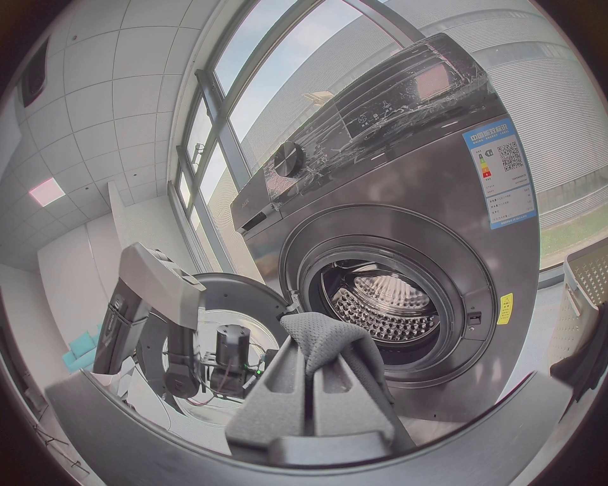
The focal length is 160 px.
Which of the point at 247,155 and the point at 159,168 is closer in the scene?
the point at 247,155

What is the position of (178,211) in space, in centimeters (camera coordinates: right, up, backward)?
(-277.8, 68.7, -306.6)

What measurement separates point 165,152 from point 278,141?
277.7 centimetres

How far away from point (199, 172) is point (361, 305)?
8.912 ft

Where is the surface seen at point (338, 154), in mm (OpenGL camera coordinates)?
(47, 120, -203)

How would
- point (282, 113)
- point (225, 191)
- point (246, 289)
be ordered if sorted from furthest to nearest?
point (225, 191) → point (282, 113) → point (246, 289)

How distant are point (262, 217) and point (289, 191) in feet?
0.37

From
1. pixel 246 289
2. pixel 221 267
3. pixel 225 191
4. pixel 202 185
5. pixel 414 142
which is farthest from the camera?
pixel 221 267

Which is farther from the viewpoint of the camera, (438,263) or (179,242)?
(179,242)

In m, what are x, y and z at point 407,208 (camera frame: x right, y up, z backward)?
(0.130, 0.043, -0.183)

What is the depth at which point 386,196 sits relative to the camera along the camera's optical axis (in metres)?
0.20

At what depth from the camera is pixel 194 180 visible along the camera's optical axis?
2.33 meters

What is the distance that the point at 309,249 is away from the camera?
1.079 feet

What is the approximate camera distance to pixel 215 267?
3007 millimetres

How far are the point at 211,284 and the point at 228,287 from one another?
0.04m

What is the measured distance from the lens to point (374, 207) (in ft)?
0.69

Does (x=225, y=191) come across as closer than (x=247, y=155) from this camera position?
No

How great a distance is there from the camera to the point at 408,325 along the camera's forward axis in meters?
0.39

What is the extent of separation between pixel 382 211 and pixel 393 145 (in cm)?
8.6

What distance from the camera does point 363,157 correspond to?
0.619 ft

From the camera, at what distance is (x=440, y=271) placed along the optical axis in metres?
0.19

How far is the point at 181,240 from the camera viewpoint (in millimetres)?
3159

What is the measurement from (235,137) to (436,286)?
5.980ft
